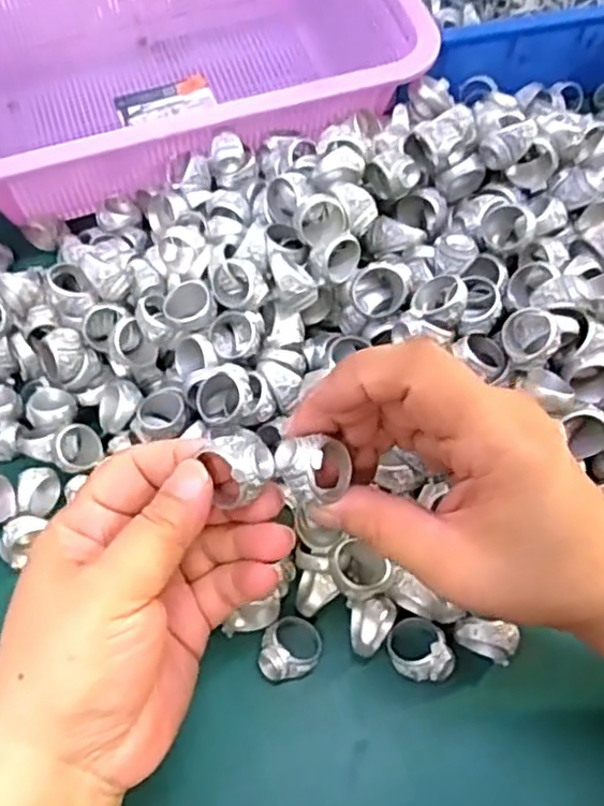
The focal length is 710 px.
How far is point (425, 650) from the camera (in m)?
0.30
